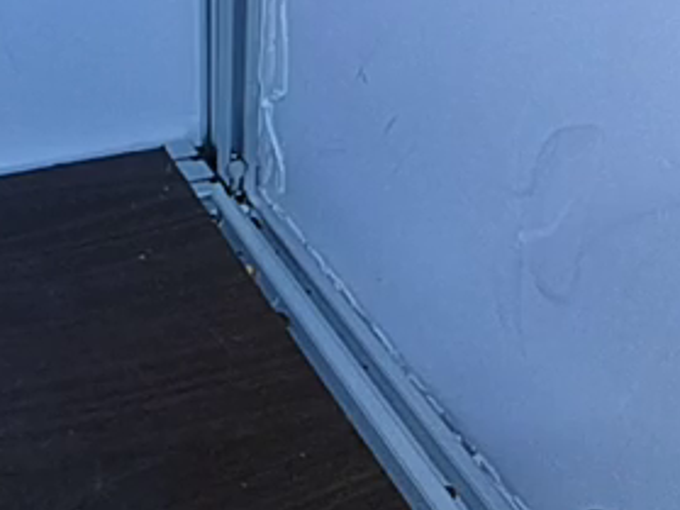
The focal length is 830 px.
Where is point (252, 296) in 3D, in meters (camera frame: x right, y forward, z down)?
(-0.041, 0.392, 0.020)

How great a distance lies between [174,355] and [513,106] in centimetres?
17.7

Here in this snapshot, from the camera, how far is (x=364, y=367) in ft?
1.27

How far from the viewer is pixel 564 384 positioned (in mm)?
330

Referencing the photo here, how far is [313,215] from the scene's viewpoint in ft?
1.58

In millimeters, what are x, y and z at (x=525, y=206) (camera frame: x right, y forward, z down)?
(76, 335, -19)

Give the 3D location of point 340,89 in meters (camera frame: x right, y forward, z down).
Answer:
(0.001, 0.434, -0.087)

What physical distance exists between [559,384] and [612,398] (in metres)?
0.03

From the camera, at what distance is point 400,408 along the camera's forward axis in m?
0.36

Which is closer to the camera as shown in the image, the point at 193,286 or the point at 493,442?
the point at 493,442

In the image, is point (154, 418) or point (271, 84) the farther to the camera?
point (271, 84)

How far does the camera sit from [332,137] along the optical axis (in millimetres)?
451

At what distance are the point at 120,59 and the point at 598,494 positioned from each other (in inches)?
14.80

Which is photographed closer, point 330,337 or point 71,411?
point 71,411

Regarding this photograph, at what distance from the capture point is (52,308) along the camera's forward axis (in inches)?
14.51

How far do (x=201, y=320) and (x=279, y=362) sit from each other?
43 millimetres

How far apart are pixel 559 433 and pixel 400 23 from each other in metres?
0.20

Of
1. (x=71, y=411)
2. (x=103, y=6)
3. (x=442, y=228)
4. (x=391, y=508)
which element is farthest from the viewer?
(x=103, y=6)

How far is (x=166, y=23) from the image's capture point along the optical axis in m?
0.50

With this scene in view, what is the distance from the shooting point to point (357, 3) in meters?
0.40

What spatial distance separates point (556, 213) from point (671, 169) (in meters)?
0.06

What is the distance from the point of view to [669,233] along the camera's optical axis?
0.27 meters

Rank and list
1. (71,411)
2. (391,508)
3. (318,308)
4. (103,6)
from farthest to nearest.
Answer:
(103,6)
(318,308)
(71,411)
(391,508)
